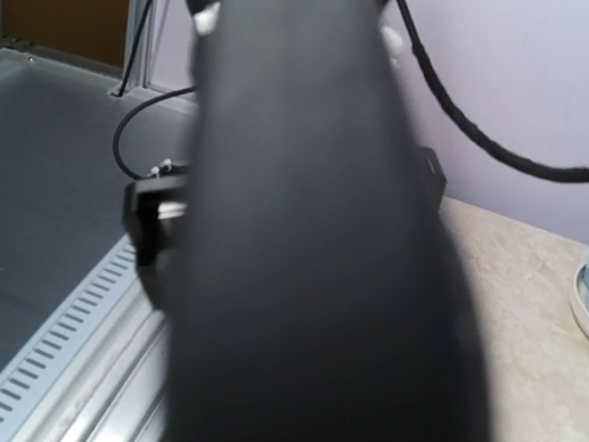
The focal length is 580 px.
Is the spot at (55,148) nearer to the camera than the spot at (21,417), or the other way round? -> The spot at (21,417)
Distance of the spot at (109,132) from the lens? -> About 70.5 centimeters
How far into the scene is the spot at (497,244), counting from the camera? -> About 68.2 centimeters
Which is further into the scene, the spot at (493,369) or the spot at (23,341)? -> The spot at (493,369)
